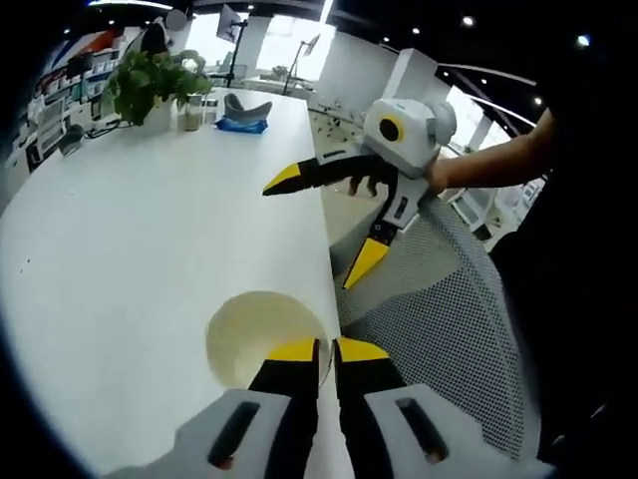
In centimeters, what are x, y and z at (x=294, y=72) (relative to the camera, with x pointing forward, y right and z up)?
(215.1, -38.9, 221.8)

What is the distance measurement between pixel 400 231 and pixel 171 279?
267 mm

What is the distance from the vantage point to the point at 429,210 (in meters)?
0.24

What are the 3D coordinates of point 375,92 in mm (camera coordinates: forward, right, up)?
(3945, 1196, 3407)

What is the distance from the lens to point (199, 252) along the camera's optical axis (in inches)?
10.03

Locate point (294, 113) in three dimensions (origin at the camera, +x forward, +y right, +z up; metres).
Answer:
(1.013, -0.162, 0.695)

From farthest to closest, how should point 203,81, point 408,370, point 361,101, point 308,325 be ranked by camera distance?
point 361,101
point 203,81
point 408,370
point 308,325

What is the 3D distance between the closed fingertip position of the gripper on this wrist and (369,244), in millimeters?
77

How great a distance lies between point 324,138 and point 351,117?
106.5 cm

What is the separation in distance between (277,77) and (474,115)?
16.456 feet

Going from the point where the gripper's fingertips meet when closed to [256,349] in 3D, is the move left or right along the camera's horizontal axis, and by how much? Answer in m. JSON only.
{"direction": "left", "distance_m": 0.044}

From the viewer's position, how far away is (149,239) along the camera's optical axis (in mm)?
234

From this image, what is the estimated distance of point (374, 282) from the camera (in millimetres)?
275

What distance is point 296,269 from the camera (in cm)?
29.2

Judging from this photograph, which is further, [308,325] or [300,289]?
[300,289]

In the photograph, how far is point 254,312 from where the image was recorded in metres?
0.13

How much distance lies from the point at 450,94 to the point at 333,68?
9.590 feet

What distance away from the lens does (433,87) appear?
3.48m

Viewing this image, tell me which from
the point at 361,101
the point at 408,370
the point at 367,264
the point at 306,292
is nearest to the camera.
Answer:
the point at 367,264

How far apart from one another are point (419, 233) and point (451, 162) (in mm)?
114

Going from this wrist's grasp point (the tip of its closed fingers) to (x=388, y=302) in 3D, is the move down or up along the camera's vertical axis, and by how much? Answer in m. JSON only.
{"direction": "down", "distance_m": 0.031}

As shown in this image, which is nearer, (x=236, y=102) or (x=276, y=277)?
(x=276, y=277)

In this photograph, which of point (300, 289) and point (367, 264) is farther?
point (300, 289)

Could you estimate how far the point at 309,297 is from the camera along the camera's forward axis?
0.27 meters

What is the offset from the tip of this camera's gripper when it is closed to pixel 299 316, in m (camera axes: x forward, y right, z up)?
(0.012, -0.014, -0.002)

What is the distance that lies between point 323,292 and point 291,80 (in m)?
3.23

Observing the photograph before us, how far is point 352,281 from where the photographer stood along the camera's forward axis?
0.557 ft
